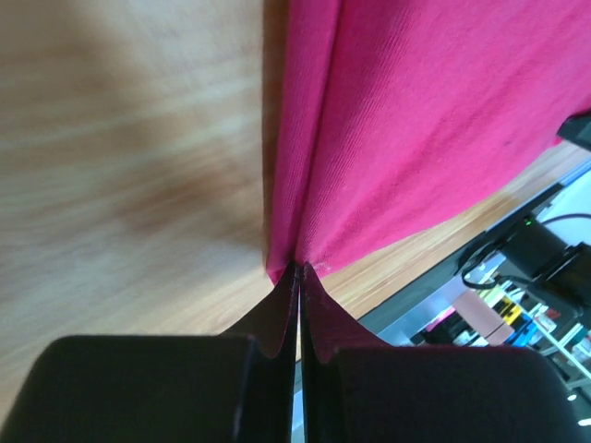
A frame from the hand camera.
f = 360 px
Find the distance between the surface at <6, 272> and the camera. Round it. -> about 0.08 metres
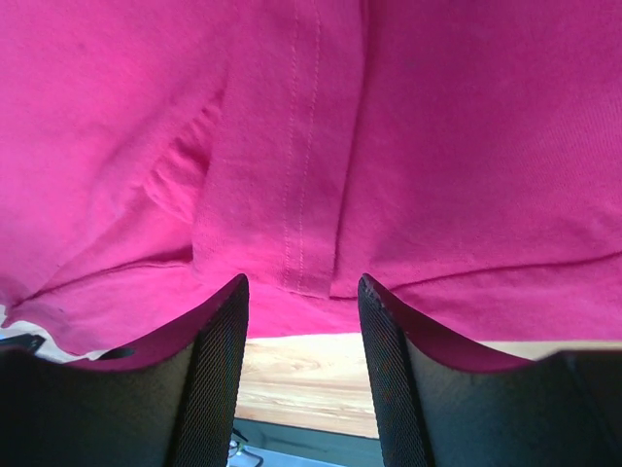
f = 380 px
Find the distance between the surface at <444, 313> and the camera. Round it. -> about 0.17 metres
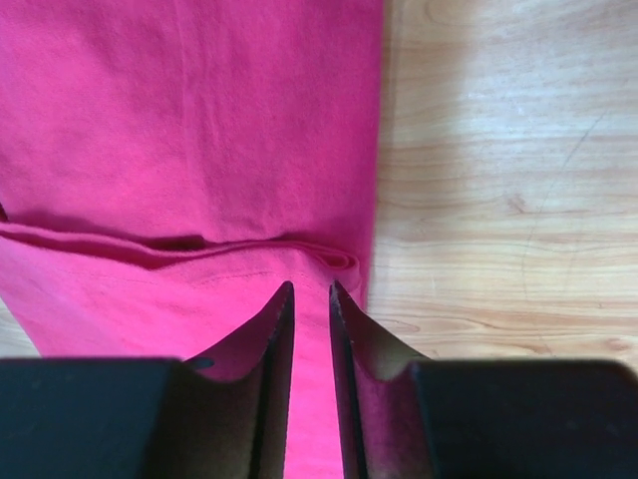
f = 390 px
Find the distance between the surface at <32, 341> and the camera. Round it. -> about 0.29 metres
